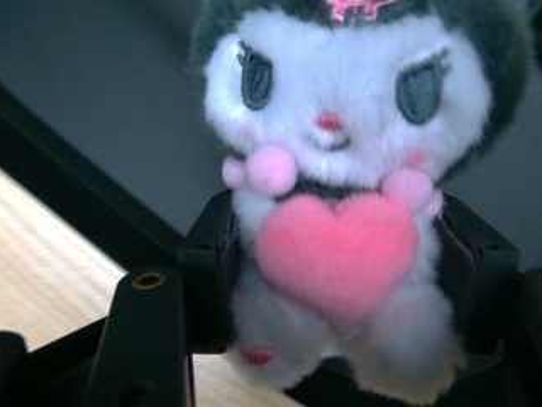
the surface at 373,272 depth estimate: 67 mm.
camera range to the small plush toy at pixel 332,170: 69 mm.
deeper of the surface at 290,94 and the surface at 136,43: The surface at 136,43.
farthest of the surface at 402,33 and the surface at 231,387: The surface at 231,387.
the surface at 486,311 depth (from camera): 70 mm.
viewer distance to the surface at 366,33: 60 mm.
